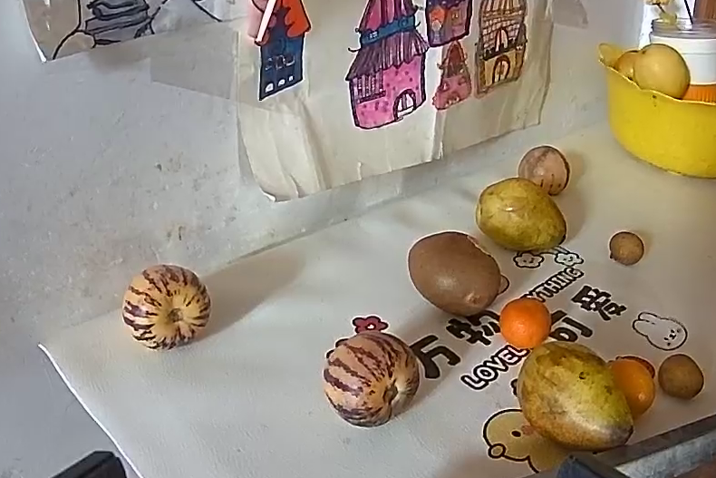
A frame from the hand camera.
> Suppose a coordinate system puts the small brown fruit at (679, 376) at a lower x than the striped cream-and-purple melon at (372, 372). Toward which image side, right or left, does x increase?
Left.
> Suppose the small brown fruit at (679, 376) and the kiwi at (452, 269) swapped positions. From the camera's view, which side of the small brown fruit at (679, 376) would the kiwi sit on, left or right?
Right.
